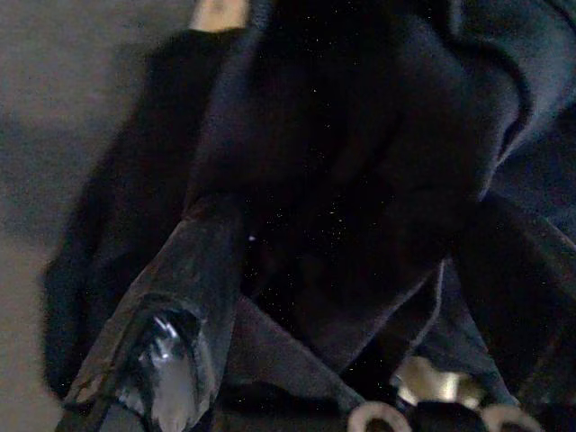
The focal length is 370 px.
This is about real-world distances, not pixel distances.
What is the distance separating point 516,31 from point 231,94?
6.5 cm

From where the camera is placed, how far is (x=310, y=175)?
0.101 m

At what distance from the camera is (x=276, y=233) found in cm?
10.5

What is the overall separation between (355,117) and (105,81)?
0.571ft

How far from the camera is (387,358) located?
11.0 cm

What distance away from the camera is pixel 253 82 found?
0.091 meters

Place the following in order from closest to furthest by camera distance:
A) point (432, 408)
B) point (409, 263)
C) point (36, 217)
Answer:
point (432, 408) < point (409, 263) < point (36, 217)

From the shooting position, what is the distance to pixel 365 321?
10.2 cm

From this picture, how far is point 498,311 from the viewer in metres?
0.077

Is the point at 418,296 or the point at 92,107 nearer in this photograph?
the point at 418,296

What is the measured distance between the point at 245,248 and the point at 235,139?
2.9cm

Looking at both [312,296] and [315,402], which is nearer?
[315,402]

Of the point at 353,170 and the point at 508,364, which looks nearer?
the point at 508,364

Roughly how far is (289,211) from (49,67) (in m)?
0.188

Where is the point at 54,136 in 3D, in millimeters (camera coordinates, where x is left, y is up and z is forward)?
(129, 42, 200)

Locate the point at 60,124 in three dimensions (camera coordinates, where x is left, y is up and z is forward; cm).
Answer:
(12.7, 4.9, 20.1)

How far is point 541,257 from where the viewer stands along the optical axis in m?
0.067

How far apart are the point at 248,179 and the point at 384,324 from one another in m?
0.058

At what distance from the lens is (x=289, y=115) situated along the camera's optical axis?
9.6cm

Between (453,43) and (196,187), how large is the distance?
6.8 centimetres

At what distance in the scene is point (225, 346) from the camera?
0.235ft

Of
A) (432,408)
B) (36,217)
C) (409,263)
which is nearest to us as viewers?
(432,408)

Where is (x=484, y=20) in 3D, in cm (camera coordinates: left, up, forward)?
(-4.2, 4.1, 7.8)
